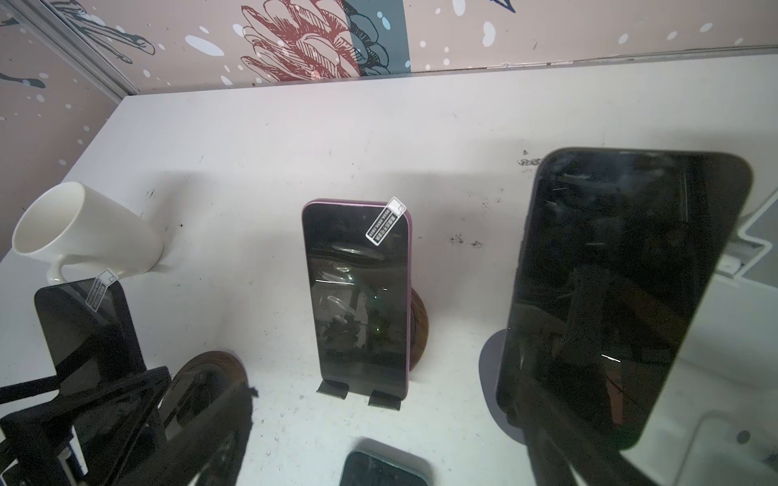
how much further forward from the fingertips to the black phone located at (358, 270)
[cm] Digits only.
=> 8.8
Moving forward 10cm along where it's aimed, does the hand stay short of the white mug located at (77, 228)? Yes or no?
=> yes
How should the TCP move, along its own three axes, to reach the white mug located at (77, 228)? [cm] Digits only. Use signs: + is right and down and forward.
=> [-30.7, 2.6, 18.9]
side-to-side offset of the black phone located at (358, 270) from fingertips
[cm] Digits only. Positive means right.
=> -1.7
